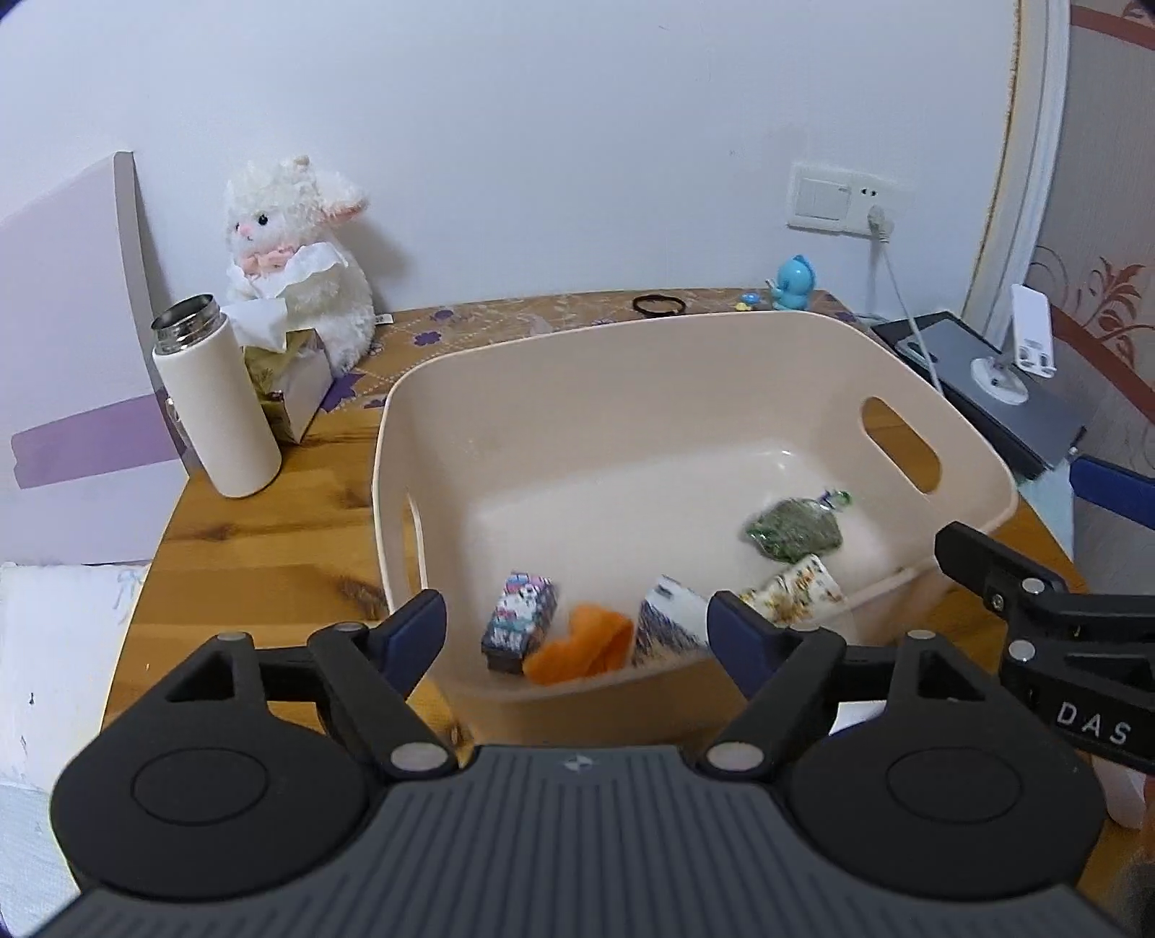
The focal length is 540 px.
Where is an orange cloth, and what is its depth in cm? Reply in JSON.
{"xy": [599, 639], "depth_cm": 25.4}
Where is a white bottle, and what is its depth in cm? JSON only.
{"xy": [198, 356], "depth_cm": 28.2}
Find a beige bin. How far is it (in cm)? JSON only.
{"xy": [599, 460], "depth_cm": 35.5}
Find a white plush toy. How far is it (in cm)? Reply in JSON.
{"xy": [282, 210], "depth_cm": 38.9}
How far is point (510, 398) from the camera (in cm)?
30.6
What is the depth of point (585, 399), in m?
0.32
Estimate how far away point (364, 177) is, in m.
0.47
